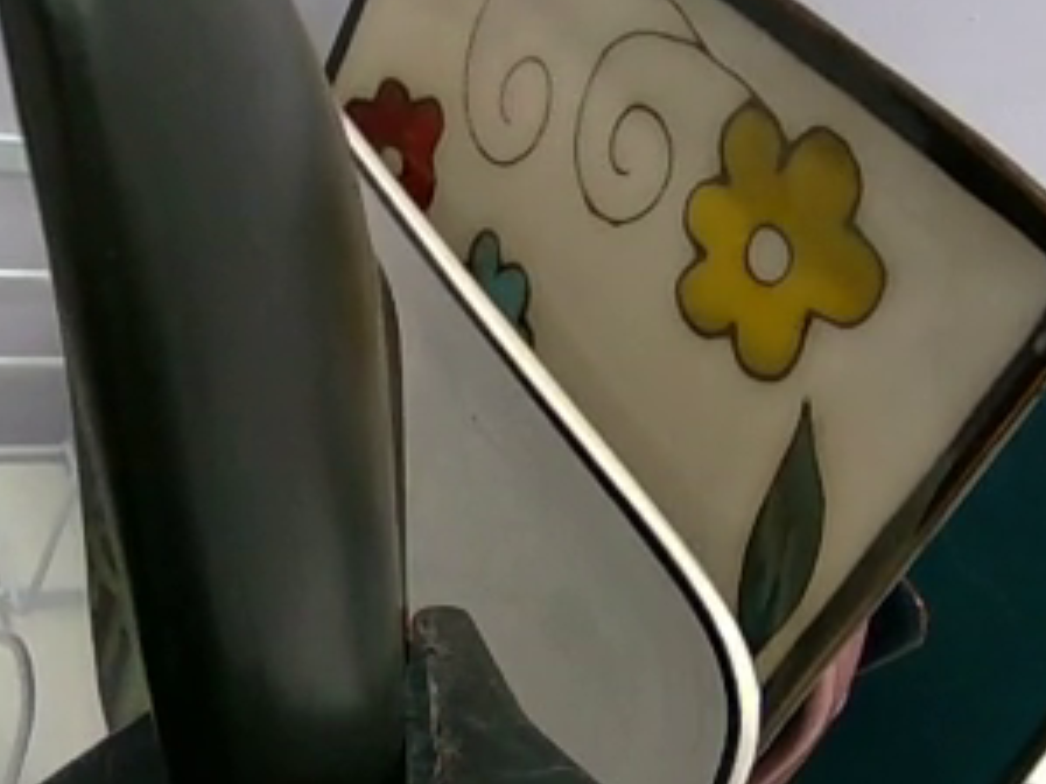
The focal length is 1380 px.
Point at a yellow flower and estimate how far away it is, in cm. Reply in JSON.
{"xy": [788, 260], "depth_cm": 23.7}
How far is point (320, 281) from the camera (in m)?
0.090
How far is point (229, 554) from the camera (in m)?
0.075
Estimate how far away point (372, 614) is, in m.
0.094
